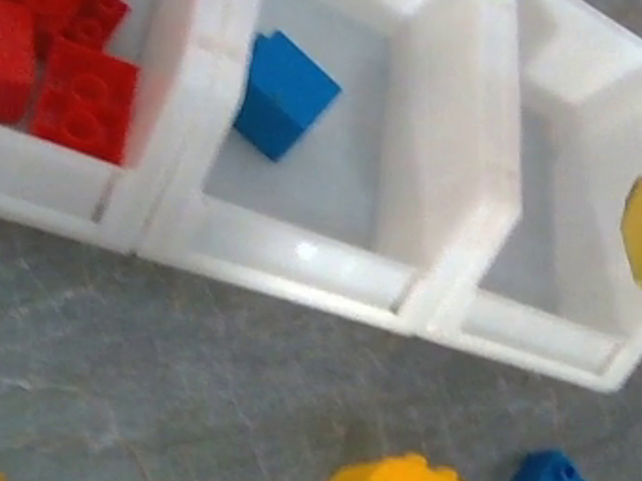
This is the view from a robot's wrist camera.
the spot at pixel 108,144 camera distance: 27 cm
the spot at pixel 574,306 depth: 38 cm
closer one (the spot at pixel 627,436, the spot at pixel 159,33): the spot at pixel 159,33
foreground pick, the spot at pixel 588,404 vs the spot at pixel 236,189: the spot at pixel 236,189
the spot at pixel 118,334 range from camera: 28 cm
